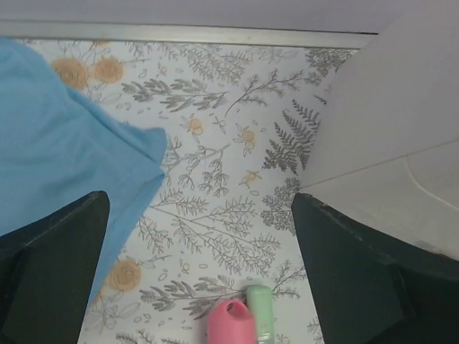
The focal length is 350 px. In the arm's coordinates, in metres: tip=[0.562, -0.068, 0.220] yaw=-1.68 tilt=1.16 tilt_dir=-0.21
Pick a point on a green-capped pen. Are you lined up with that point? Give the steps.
Green-capped pen: pixel (259, 295)
Spot straight below the gripper: (154, 231)
Offset right in the image ≈ 0.096 m
Offset up in the image ≈ -0.057 m
Image right, in the arm's axes = (cos(yaw), sin(yaw)) = (cos(-1.68), sin(-1.68)) = (-0.109, -0.994)
Image up, in the arm's axes = (-sin(yaw), cos(yaw)) = (0.994, -0.109)
Move = offset right · image right + offset up · image up = 0.096 · (-0.109, -0.994) + (-0.057) · (0.994, -0.109) = (-0.067, -0.089) m
New position = tip + move = (0.562, -0.068) + (-0.067, -0.089) = (0.495, -0.157) m
Distance to move = √((-0.067)² + (-0.089)²) = 0.111 m
Lined up (within 0.02 m)? 0.111 ≥ 0.02, so no
